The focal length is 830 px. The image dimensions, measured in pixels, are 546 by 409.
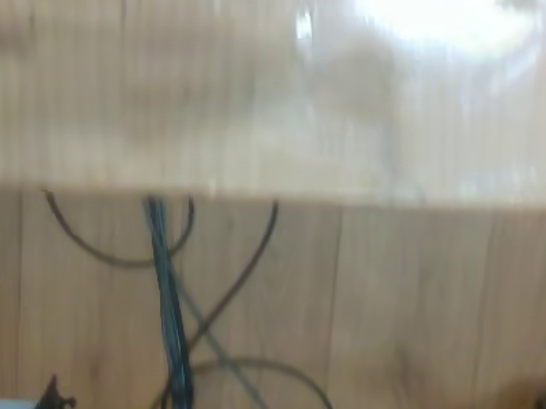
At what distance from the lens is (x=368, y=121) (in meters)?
0.265

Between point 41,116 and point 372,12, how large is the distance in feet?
0.349

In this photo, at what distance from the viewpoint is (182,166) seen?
26.4cm

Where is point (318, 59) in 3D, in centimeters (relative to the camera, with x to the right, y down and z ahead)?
(1.4, -4.5, 26.0)

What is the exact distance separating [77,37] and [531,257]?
166mm

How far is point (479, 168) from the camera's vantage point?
272mm

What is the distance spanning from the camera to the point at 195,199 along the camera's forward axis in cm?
27.3

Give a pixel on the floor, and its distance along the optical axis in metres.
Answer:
[468,338], 0.292 metres

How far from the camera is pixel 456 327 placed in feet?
0.953

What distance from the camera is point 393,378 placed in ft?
0.967

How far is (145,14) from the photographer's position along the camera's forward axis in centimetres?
25.3

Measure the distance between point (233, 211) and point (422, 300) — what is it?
73mm

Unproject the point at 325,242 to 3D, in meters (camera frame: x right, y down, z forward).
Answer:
(0.018, 0.013, 0.281)

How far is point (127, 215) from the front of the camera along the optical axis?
0.276 meters

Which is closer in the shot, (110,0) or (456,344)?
(110,0)

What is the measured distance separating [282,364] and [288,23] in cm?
11.7

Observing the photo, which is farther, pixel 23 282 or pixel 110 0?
pixel 23 282

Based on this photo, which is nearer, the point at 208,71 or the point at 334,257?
the point at 208,71
